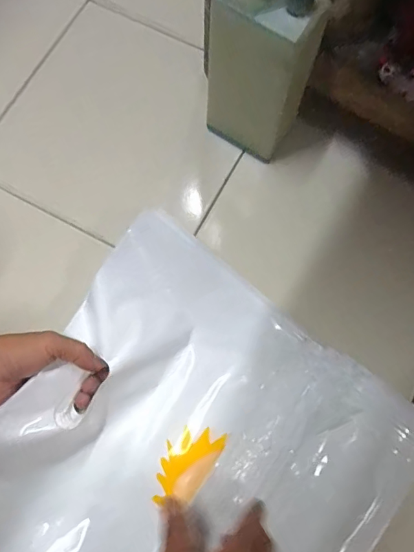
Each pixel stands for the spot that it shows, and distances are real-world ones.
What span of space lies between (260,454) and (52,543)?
8.63 inches

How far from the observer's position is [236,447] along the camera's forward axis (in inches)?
18.30

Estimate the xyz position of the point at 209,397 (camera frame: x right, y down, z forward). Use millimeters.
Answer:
(3, 128, 487)

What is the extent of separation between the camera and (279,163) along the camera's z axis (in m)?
0.597

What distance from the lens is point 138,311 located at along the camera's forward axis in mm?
467

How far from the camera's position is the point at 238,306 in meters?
0.492

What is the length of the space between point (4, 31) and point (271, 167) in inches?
16.12

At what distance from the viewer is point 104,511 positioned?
45.8 cm

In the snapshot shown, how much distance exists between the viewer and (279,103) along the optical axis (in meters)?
0.498

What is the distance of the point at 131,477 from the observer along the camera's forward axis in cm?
46.9

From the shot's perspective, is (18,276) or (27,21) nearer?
(18,276)

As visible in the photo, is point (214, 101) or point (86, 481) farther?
point (214, 101)

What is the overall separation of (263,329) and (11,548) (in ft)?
1.067

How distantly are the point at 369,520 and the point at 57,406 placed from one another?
1.008 feet

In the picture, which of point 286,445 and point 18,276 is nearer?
point 286,445

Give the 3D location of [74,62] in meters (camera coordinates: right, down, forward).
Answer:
(-0.178, -0.286, 0.631)

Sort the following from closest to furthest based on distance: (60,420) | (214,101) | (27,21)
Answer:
(60,420), (214,101), (27,21)

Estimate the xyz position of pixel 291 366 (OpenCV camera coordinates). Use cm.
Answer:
(8.6, 9.3, 47.8)

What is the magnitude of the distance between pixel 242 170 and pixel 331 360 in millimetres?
268

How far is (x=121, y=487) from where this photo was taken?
0.466 metres

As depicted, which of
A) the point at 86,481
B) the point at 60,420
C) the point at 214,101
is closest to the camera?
the point at 60,420

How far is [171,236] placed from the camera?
47.2cm

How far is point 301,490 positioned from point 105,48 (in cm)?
59.3
